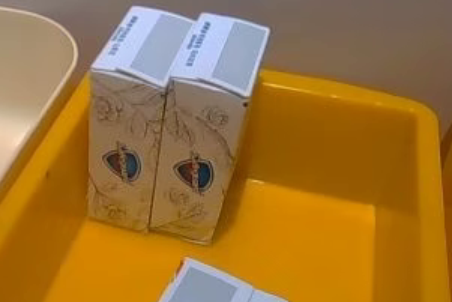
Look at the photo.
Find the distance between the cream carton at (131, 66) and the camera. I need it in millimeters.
255 millimeters.

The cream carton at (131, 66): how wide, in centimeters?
3.3 centimeters.

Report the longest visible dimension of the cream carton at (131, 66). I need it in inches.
4.3 inches.

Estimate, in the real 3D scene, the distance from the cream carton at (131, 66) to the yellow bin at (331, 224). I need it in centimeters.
15.2 centimeters.

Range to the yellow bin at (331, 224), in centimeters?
33.4 centimeters.

